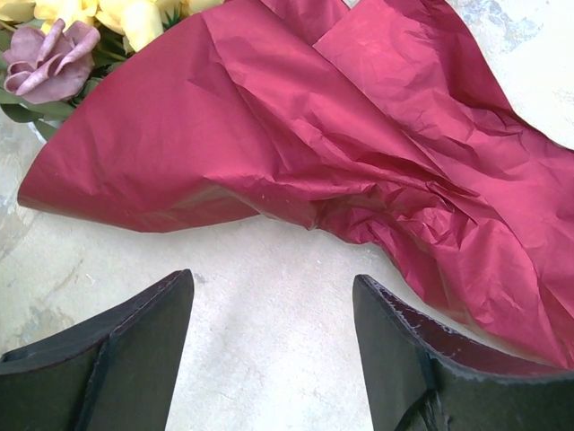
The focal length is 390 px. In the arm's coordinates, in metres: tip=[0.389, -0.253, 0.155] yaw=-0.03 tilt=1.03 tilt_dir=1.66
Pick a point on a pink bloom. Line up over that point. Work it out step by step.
Pink bloom: pixel (49, 58)
Spot straight below the gripper: (315, 285)
Error right in the image ≈ -0.129 m
Error up in the image ≈ 0.117 m
Image right, in the arm's axes = (cos(yaw), sin(yaw)) = (cos(-0.03), sin(-0.03)) = (1.000, -0.030)
Image up, in the arm's axes = (-sin(yaw), cos(yaw)) = (0.030, 1.000)
Move = error right × image right + error up × image up = -0.129 × (1.000, -0.030) + 0.117 × (0.030, 1.000) = (-0.125, 0.121) m
Target = tip + move = (0.389, -0.253) + (-0.125, 0.121) = (0.264, -0.132) m
Length of the move = √((-0.125)² + 0.121²) = 0.174 m
Lined up already (within 0.02 m)? 0.174 ≥ 0.02, so no
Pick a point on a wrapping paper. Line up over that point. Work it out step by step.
Wrapping paper: pixel (316, 114)
Spot straight below the gripper: (315, 285)
Error right in the image ≈ 0.011 m
Error up in the image ≈ 0.090 m
Image right, in the arm's axes = (cos(yaw), sin(yaw)) = (cos(-0.03), sin(-0.03)) = (1.000, -0.030)
Image up, in the arm's axes = (-sin(yaw), cos(yaw)) = (0.030, 1.000)
Move = error right × image right + error up × image up = 0.011 × (1.000, -0.030) + 0.090 × (0.030, 1.000) = (0.014, 0.090) m
Target = tip + move = (0.389, -0.253) + (0.014, 0.090) = (0.403, -0.163) m
Length of the move = √(0.014² + 0.090²) = 0.091 m
Lined up already (within 0.02 m)? 0.091 ≥ 0.02, so no
